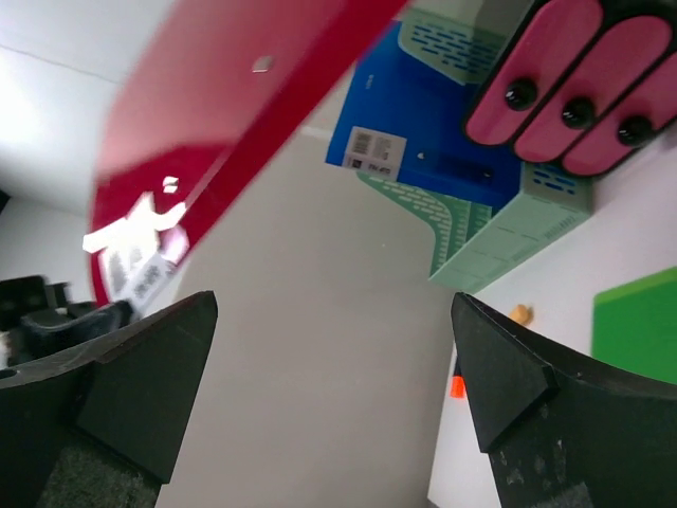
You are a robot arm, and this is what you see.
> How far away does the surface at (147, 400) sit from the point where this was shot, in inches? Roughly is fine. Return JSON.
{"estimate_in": 4}
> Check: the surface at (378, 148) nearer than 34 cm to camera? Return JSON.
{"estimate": false}
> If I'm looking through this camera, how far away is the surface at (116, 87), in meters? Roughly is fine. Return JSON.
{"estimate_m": 1.00}
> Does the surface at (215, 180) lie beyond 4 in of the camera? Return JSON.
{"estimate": true}
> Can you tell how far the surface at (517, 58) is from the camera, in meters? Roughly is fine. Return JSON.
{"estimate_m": 0.36}
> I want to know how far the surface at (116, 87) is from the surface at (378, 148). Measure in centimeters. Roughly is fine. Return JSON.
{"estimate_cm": 82}
